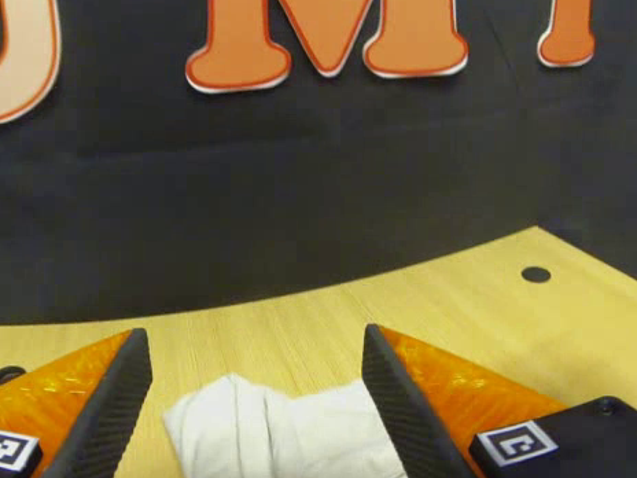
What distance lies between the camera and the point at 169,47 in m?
0.414

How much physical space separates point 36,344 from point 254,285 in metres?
0.308

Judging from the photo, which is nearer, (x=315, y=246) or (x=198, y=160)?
(x=198, y=160)

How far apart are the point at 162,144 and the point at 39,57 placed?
0.190 m

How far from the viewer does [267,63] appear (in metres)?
0.443

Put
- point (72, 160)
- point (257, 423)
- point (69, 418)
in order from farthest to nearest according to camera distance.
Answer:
point (72, 160) → point (257, 423) → point (69, 418)

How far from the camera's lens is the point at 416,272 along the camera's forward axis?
1.959 ft

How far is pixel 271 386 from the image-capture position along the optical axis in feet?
1.347

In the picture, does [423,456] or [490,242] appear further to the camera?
[490,242]

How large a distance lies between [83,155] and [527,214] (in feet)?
2.007

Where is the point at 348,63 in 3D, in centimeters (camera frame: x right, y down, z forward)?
(3.8, -22.2, 46.0)

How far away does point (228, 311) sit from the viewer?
540mm

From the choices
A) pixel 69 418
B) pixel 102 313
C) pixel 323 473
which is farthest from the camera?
pixel 102 313

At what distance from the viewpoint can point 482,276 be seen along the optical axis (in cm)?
55.8

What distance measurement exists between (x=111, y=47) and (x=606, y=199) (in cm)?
71.7

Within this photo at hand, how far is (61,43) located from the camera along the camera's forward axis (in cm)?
36.9

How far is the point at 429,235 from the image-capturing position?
0.616 m

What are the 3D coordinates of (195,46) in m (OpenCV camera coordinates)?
(-0.131, -0.235, 0.418)

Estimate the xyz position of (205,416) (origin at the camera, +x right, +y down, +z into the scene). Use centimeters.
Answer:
(-9.3, 18.9, 36.4)

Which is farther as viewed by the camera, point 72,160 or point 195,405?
point 72,160

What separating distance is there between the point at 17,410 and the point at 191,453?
284 mm

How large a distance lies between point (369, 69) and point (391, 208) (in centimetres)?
21.2

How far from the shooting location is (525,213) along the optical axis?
0.595m
